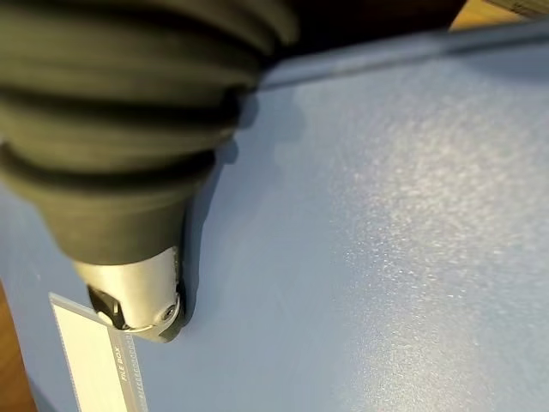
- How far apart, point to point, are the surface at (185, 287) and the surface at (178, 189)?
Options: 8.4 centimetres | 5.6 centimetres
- 5.6 centimetres
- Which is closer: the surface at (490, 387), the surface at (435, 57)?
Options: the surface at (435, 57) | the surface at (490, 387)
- the surface at (435, 57)
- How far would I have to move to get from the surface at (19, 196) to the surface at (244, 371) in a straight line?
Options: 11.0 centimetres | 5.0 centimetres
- 11.0 centimetres
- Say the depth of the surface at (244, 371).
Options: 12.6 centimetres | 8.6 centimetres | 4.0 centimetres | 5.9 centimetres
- 12.6 centimetres
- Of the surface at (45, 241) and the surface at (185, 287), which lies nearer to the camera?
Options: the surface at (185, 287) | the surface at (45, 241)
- the surface at (185, 287)
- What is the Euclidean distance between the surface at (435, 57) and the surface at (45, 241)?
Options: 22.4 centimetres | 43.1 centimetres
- 22.4 centimetres
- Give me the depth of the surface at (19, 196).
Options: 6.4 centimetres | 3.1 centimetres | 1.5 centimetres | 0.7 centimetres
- 6.4 centimetres
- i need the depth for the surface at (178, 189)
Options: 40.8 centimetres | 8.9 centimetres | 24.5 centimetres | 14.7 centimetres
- 8.9 centimetres
